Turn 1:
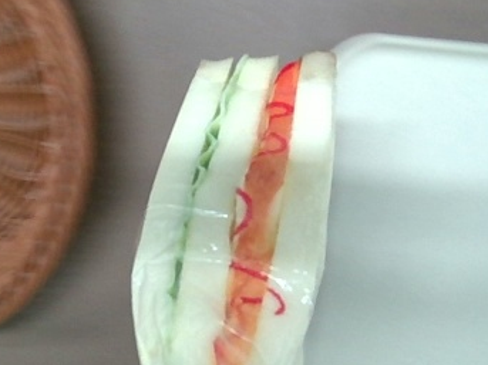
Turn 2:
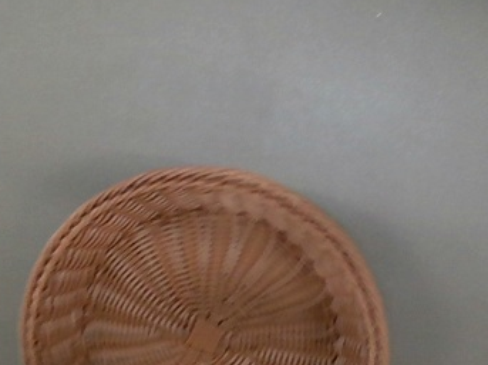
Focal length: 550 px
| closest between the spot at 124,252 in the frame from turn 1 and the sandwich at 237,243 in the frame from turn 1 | The sandwich at 237,243 in the frame from turn 1 |
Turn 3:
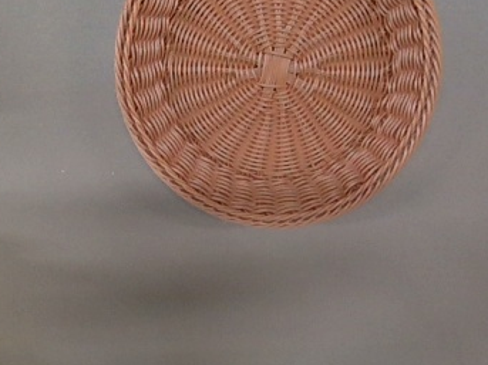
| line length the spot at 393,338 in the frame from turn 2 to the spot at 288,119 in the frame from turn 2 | 21.0 cm |
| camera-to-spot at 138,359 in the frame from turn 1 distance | 37.0 cm |
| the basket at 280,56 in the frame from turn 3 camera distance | 53.8 cm |
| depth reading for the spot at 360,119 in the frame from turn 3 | 55.0 cm |
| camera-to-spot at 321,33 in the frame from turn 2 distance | 45.7 cm |
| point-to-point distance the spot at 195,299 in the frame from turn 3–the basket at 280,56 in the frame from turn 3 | 28.0 cm |
